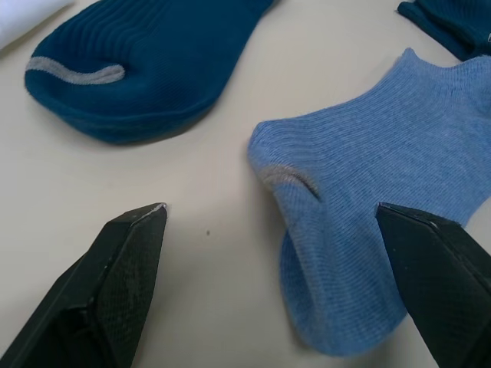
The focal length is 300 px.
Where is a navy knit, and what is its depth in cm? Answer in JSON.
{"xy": [459, 23], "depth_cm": 22.8}
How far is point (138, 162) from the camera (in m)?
0.117
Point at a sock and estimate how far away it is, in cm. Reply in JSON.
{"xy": [132, 69], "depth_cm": 12.7}
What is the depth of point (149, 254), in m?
0.081
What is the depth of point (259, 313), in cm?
9.1
